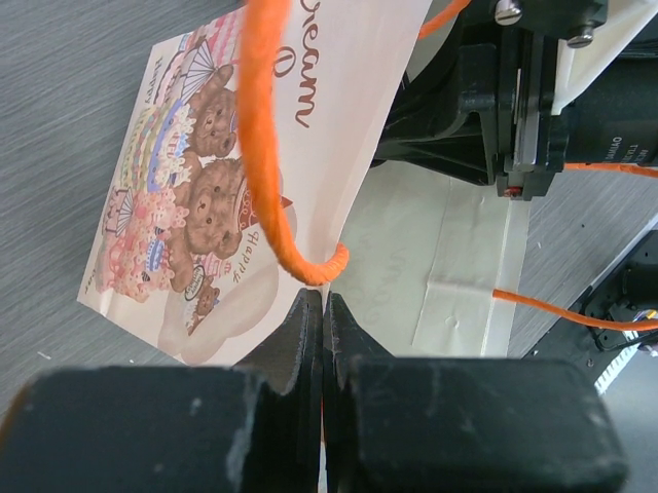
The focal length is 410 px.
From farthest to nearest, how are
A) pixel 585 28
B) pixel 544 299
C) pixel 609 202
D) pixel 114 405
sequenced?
1. pixel 609 202
2. pixel 544 299
3. pixel 585 28
4. pixel 114 405

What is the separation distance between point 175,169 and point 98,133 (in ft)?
0.498

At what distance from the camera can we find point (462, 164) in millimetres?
218

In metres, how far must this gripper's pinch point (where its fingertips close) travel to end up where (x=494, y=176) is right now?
0.109

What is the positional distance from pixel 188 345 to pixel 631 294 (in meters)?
0.589

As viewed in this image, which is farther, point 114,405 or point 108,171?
point 108,171

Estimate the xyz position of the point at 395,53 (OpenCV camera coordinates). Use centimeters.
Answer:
(2.2, -6.6, 13.7)

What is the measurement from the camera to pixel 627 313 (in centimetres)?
55.5

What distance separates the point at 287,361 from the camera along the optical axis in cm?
8.1

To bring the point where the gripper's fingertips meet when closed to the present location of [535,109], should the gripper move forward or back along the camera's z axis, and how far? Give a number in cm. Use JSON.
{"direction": "back", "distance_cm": 2.0}

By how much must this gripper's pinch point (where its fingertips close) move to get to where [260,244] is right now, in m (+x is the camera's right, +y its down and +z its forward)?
(-0.029, -0.020, 0.041)

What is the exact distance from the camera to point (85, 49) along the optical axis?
0.356 m

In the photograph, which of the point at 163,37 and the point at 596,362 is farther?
the point at 596,362

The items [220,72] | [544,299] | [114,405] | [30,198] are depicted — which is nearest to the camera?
[114,405]

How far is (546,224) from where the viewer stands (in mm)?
530

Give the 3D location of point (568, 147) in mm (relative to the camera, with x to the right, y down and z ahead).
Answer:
(91, -39, 152)

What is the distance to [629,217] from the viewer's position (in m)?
0.587

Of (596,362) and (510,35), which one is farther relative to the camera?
(596,362)

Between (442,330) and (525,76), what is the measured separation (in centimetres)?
15.6

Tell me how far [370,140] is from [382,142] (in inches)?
3.23

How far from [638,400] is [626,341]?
0.089m

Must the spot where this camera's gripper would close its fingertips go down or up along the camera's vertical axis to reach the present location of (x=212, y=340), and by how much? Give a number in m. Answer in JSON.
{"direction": "down", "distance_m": 0.027}

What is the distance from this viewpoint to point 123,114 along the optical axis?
0.364m

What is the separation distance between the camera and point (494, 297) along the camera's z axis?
223 millimetres

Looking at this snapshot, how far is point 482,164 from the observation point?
0.659 ft

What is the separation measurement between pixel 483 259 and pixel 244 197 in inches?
5.46

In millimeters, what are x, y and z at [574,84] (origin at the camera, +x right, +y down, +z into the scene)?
(76, -51, 125)
